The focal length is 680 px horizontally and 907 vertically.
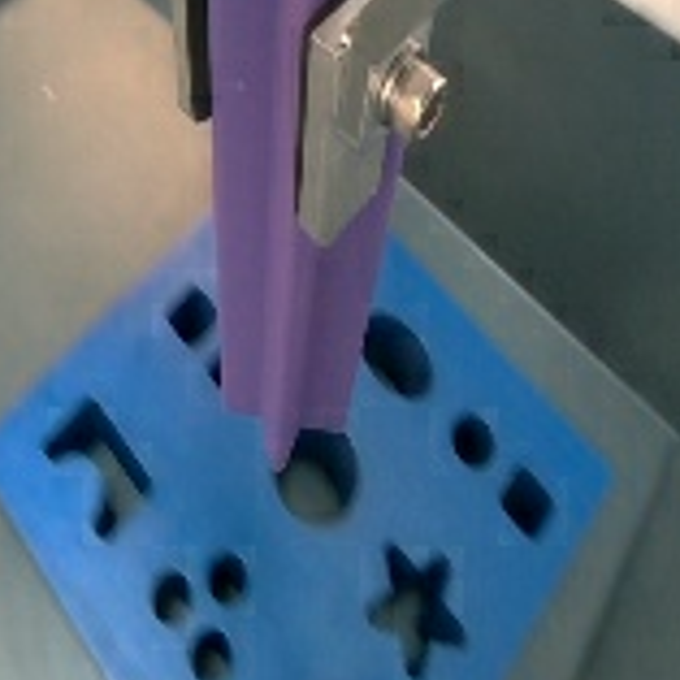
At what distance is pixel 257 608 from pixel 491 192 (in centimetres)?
24.9

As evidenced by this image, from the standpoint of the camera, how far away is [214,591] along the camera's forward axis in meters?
0.326

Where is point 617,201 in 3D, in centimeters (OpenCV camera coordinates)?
(15.6, -6.0, 40.5)

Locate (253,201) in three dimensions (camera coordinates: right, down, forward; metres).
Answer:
(-0.020, -0.024, 0.156)

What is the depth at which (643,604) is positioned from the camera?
38.4 centimetres

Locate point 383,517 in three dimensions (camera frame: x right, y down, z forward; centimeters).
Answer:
(2.0, 6.4, 33.8)

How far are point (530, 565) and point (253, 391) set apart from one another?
0.626ft

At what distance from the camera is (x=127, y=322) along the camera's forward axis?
1.141 ft

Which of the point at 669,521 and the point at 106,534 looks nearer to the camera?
the point at 106,534

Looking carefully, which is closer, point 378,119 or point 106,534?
point 378,119

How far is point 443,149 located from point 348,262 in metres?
0.302

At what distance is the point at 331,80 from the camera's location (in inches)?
4.34

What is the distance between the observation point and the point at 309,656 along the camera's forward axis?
0.310m

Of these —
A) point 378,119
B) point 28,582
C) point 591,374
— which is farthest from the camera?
point 591,374

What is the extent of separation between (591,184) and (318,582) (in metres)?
0.234

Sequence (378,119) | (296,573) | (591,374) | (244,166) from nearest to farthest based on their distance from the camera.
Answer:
1. (378,119)
2. (244,166)
3. (296,573)
4. (591,374)

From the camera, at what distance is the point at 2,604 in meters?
0.337

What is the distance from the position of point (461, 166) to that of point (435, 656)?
0.234 m

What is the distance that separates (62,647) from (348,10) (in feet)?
1.022

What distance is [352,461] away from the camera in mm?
354

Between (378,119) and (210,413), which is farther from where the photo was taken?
(210,413)

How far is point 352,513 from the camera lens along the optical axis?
1.104 feet

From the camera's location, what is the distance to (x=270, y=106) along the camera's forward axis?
0.458 ft
